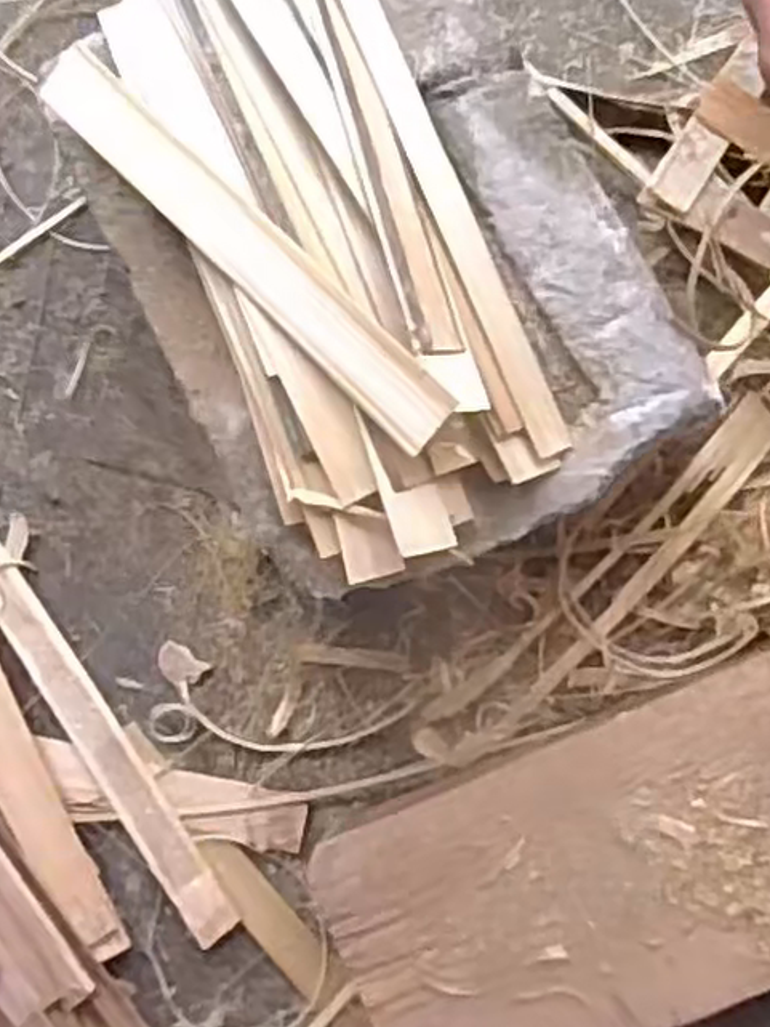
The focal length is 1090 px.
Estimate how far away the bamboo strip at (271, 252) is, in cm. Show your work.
Endpoints: (53, 63), (439, 433)
Real span ≈ 21.3 cm
Span in pixels = √((439 − 53)² + (433 − 63)²) = 535 px
Depth = focal length × real span ÷ span in pixels = 1090 × 21.3 ÷ 535 = 43.4 cm
